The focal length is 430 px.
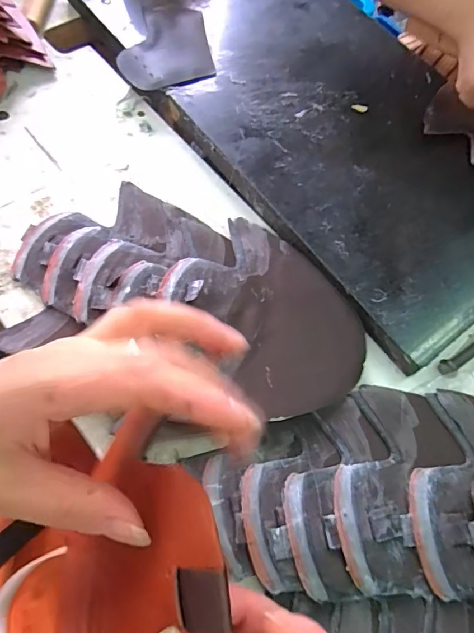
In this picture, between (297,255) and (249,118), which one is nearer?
(297,255)

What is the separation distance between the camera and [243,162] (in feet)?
1.441

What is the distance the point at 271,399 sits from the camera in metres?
0.343

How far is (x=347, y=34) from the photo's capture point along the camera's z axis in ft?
1.807

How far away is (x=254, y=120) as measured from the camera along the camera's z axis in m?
0.465

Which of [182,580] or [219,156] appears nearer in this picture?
[182,580]

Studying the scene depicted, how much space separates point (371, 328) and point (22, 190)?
1.176 ft

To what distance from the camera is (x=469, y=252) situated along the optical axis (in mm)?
437

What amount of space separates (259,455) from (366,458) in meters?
0.084

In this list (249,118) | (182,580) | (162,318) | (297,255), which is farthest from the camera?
(249,118)

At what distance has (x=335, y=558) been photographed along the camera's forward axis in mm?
302

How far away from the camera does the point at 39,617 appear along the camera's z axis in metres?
0.371

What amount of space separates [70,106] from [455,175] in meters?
0.425

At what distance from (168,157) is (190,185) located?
43mm

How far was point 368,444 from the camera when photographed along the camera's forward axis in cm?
34.7

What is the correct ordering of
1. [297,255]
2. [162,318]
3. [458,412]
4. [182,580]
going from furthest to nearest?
1. [297,255]
2. [458,412]
3. [162,318]
4. [182,580]

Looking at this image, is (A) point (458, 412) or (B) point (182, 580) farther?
(A) point (458, 412)

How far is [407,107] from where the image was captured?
19.92 inches

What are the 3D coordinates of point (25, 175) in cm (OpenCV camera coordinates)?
(-21.3, -14.2, 42.6)

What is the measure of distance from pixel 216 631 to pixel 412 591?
0.227 metres

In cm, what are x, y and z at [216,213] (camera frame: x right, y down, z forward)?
(-2.2, -10.4, 43.8)

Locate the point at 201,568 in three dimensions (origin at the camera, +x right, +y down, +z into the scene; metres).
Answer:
(-0.012, 0.084, 0.143)

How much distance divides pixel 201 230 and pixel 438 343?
241 mm
